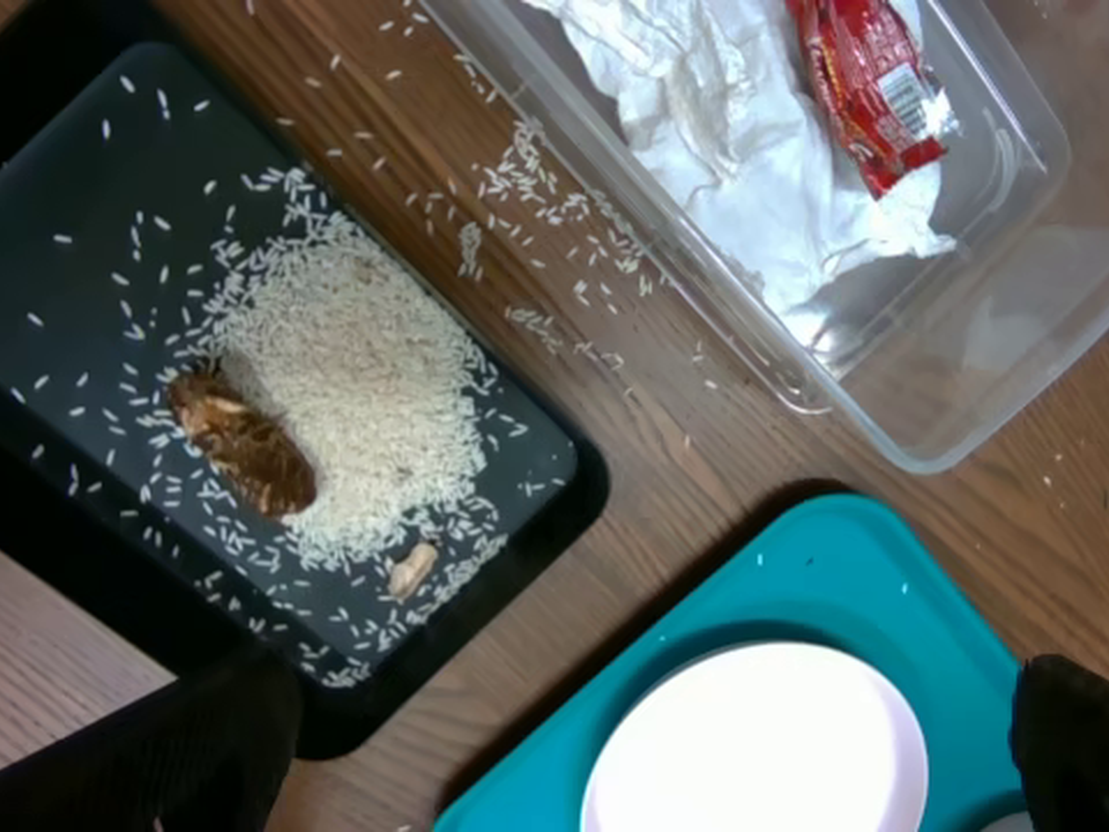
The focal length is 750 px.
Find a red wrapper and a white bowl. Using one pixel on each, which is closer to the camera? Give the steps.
Red wrapper: pixel (874, 84), depth ≈ 32.1 cm
White bowl: pixel (765, 743), depth ≈ 39.5 cm
Compare the depths: 32.1 < 39.5
Closer: red wrapper
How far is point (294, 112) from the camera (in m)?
0.30
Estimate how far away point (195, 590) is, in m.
0.32
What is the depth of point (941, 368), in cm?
36.9
